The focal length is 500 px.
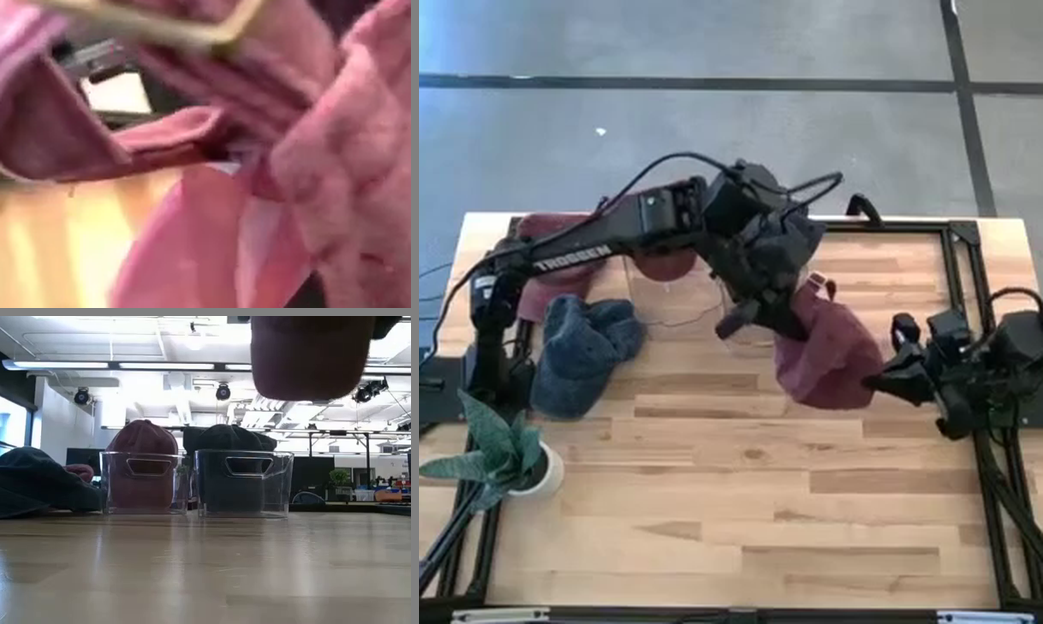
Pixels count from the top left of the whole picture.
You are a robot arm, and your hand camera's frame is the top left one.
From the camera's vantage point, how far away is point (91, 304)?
1.557 feet

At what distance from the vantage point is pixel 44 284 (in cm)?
47.5

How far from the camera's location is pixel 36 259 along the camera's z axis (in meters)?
0.49

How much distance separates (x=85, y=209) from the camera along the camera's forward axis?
547mm

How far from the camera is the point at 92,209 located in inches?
21.62

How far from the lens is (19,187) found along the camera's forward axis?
0.54 meters

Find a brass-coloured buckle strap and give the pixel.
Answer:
[151,25]
